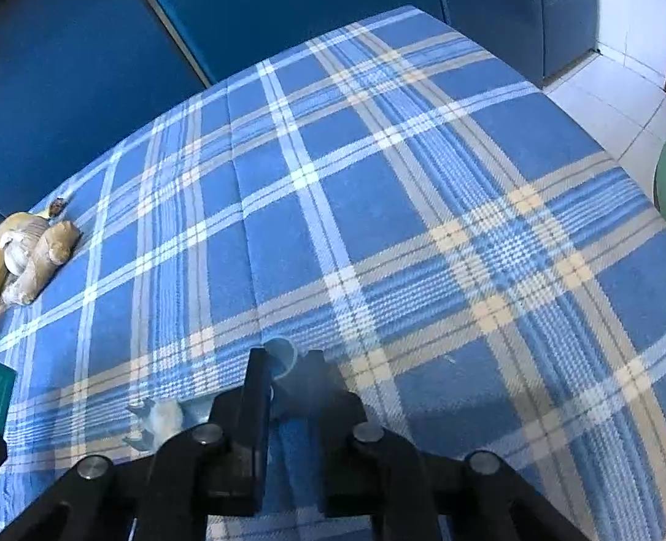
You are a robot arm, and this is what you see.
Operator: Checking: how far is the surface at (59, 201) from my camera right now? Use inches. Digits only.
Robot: 10.8
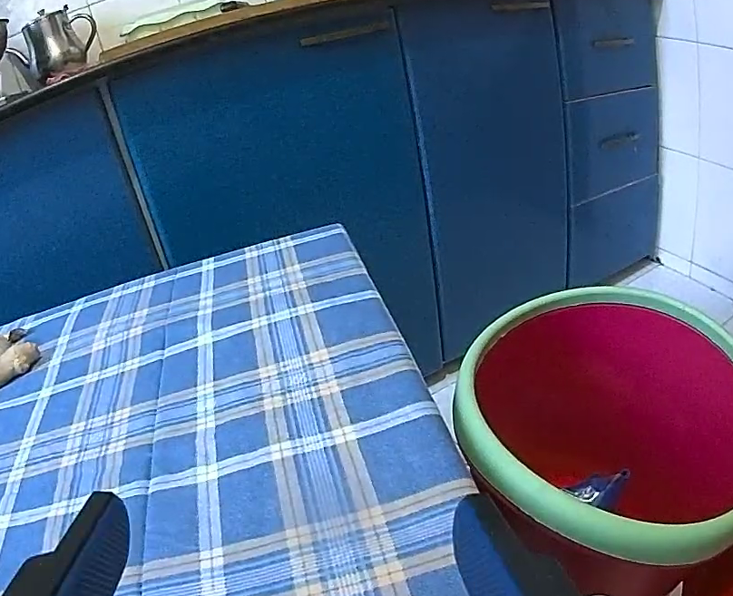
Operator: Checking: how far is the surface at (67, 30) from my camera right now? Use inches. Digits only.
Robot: 35.8
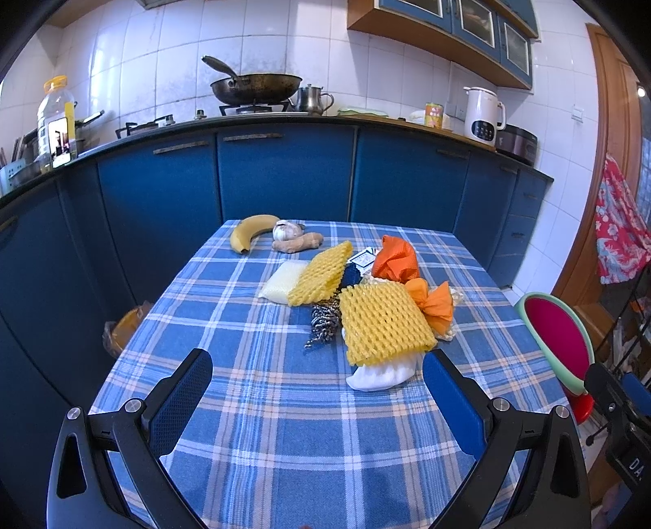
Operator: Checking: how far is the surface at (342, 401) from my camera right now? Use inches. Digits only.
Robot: 8.2
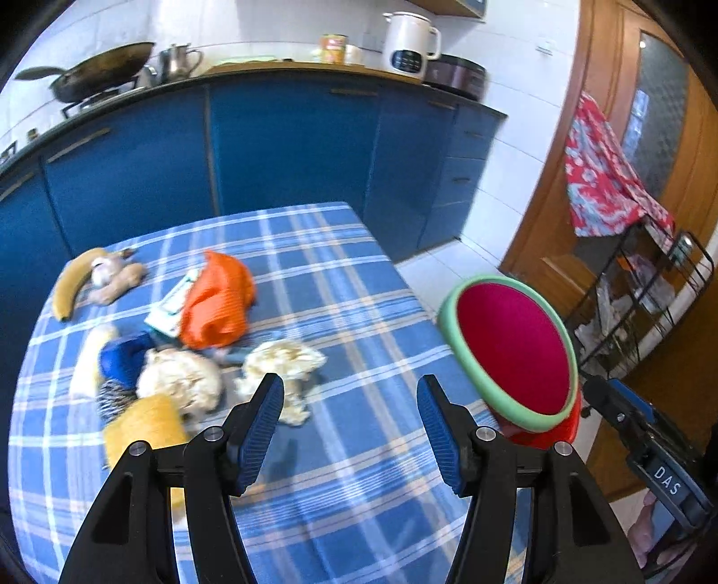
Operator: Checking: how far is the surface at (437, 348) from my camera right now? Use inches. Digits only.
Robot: 10.6
